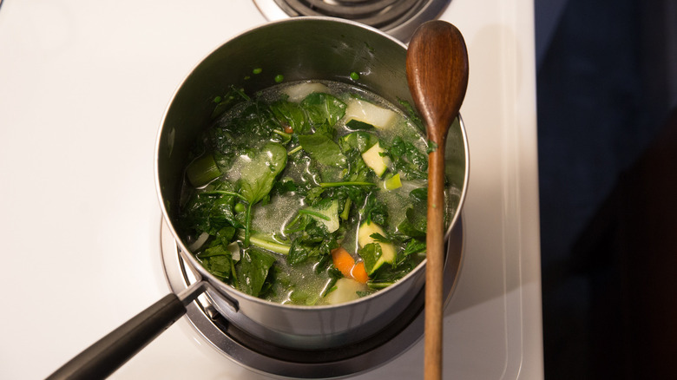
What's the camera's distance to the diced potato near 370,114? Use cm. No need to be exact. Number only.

53

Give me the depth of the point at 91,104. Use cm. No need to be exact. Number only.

51

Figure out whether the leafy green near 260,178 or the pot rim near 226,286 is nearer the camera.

pot rim

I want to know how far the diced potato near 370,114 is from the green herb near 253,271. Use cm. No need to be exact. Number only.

14

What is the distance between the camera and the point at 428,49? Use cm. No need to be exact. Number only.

43

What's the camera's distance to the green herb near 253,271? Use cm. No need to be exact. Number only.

48

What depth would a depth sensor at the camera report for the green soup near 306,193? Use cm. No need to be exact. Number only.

51

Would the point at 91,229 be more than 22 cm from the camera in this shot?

yes

